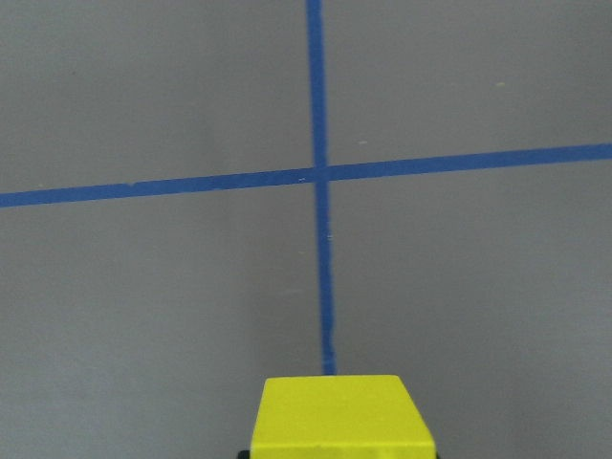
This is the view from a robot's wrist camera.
How much distance separates the camera from the surface at (257, 220)? Report lengths in m. 0.310 metres
How far is the surface at (211, 259) from me, looking through this camera? Report lengths in m. 0.317 metres
Need depth of the surface at (406, 301) from the camera. Report lengths in m. 0.313 metres
How far does the camera sit from the surface at (545, 358)? Report lengths in m. 0.312 metres
Please report the distance between the lens and the surface at (204, 66). Report lengths in m. 0.294 metres
distance camera the surface at (232, 229)
Report lengths in m. 0.312 metres
